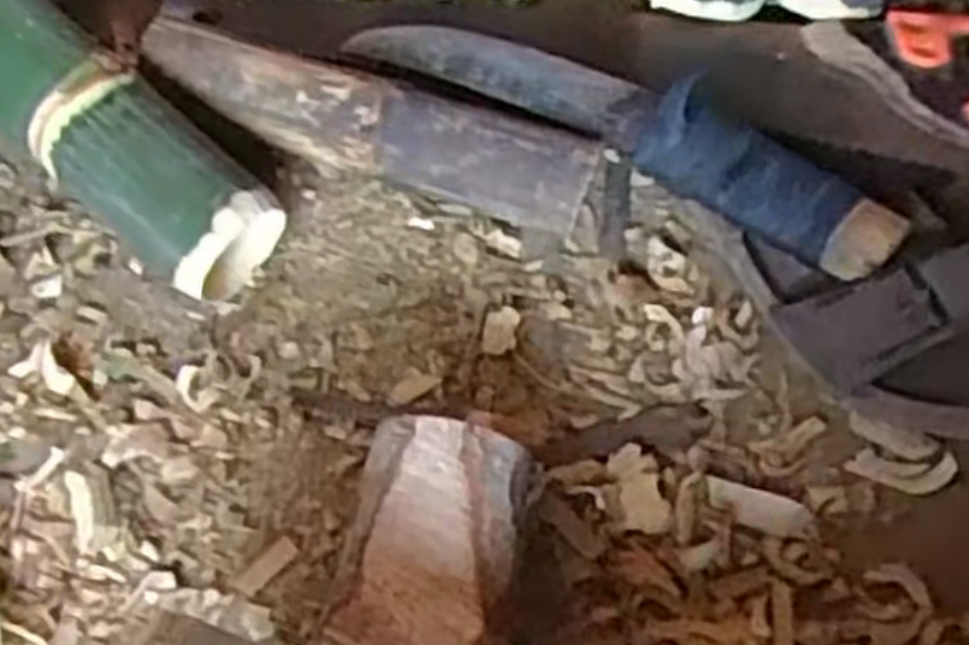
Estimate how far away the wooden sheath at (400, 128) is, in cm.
63.5
